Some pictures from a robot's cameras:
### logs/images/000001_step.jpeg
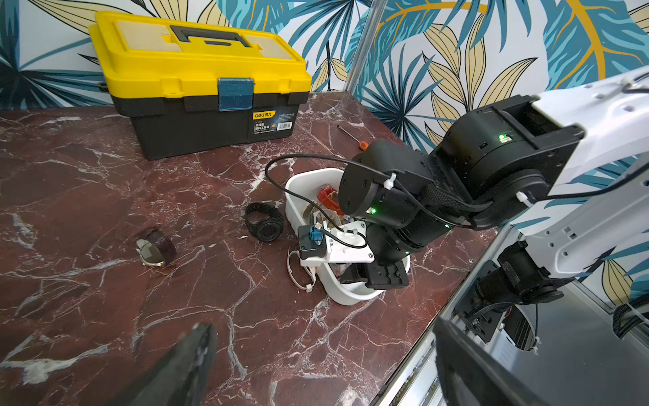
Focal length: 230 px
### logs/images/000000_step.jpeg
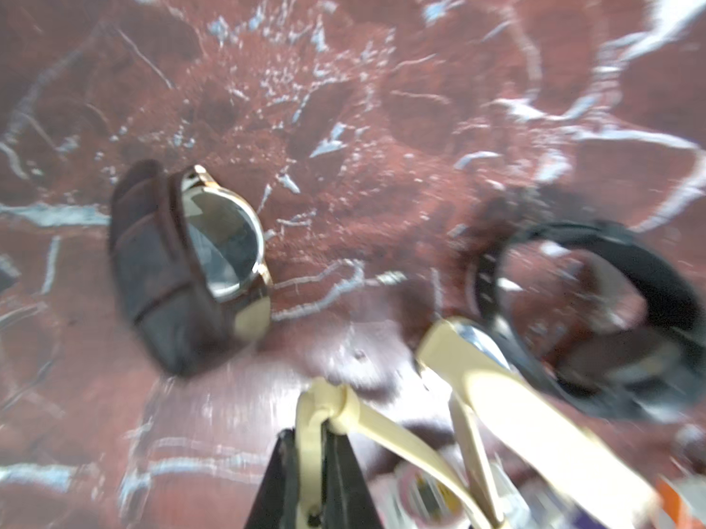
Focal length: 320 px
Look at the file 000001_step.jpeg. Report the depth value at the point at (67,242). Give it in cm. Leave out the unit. 31.2
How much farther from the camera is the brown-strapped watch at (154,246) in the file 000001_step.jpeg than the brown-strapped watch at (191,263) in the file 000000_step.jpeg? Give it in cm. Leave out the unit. 22.3
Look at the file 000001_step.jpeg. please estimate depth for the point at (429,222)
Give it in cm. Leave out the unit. 22.4
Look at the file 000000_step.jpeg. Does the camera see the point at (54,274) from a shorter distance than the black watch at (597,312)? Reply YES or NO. YES
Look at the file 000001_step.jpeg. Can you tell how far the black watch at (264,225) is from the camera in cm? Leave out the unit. 37.9
